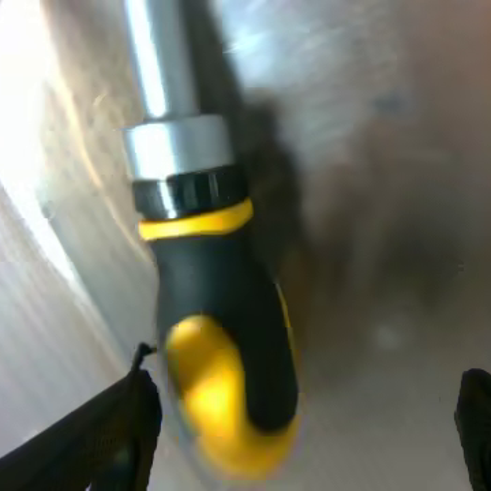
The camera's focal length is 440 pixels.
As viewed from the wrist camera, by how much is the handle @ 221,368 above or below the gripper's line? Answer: up: 0.9 centimetres
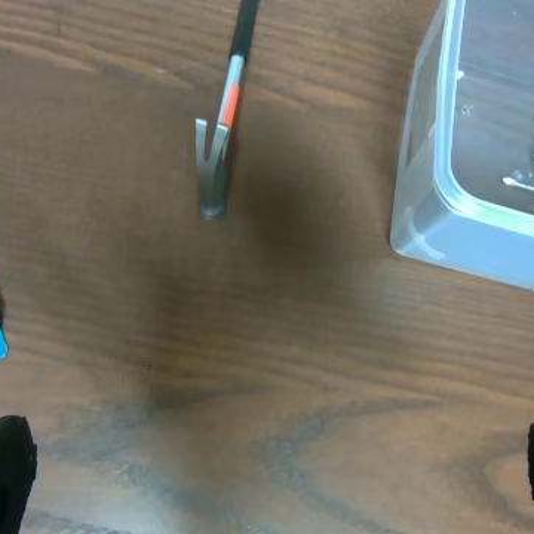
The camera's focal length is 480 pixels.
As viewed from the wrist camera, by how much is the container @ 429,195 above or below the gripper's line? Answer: up: 0.3 centimetres
